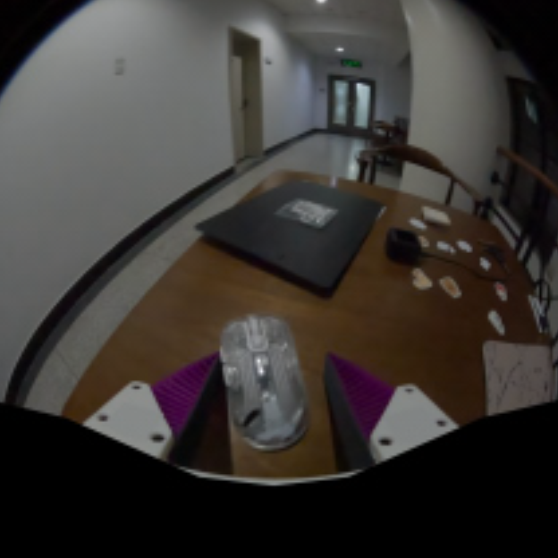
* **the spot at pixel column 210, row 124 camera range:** 206.4 cm.
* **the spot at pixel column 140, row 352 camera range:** 20.8 cm.
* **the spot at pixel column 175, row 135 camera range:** 168.3 cm.
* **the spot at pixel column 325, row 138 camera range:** 538.7 cm.
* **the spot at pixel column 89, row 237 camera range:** 122.5 cm.
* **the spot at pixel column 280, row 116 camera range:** 362.2 cm.
